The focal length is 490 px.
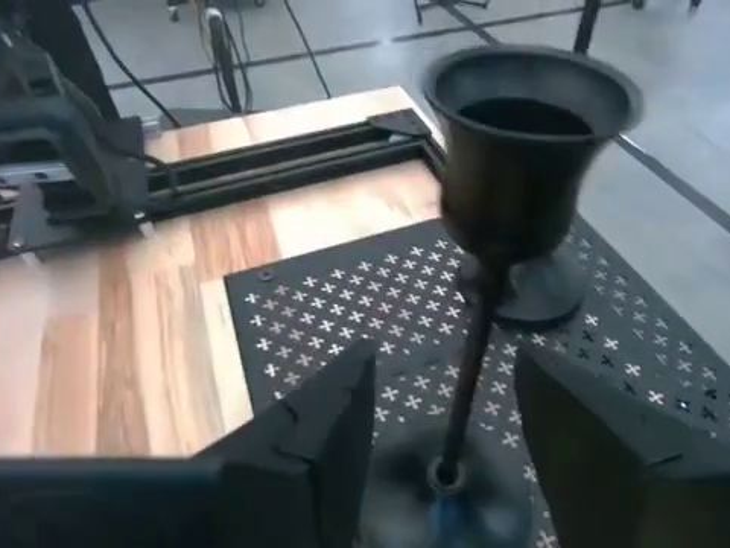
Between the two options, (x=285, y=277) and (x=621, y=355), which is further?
(x=285, y=277)

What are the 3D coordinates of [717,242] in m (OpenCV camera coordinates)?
(1.220, -0.109, 1.622)

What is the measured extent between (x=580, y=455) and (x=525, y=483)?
0.455 feet

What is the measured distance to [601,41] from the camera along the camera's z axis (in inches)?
107.46

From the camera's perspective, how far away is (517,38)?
2.790 meters

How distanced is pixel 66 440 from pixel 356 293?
0.260m

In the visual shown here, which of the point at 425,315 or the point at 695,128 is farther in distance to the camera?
the point at 695,128

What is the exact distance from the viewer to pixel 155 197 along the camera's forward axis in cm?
53.7

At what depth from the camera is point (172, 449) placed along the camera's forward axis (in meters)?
0.363

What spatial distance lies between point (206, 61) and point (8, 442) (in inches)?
109.22

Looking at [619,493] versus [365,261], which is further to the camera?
[365,261]

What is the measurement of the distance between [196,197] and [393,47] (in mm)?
2580

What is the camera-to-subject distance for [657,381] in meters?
0.223

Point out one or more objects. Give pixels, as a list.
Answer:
- black holder (523, 168)

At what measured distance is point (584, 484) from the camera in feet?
0.238

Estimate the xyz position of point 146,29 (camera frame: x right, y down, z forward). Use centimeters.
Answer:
(-132.0, -148.5, 311.1)

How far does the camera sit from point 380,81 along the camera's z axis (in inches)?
99.22

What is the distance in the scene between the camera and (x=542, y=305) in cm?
24.7
